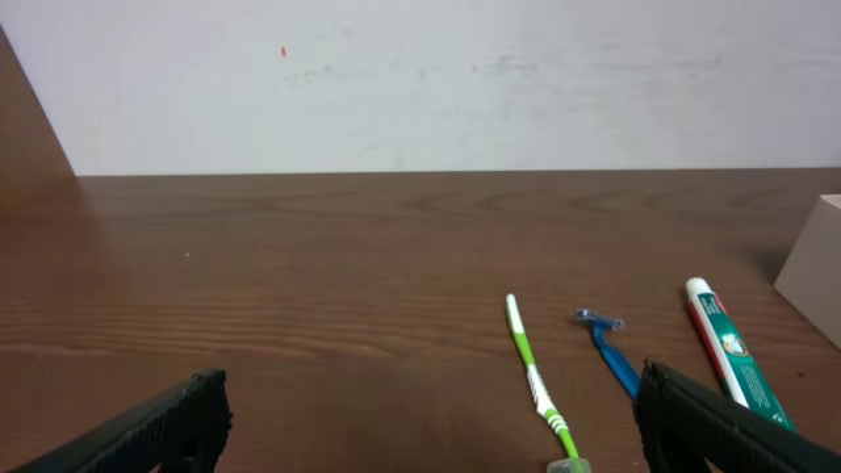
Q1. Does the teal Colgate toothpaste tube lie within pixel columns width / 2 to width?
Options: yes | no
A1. yes

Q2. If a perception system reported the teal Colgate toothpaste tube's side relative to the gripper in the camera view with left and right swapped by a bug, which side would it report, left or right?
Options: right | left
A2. left

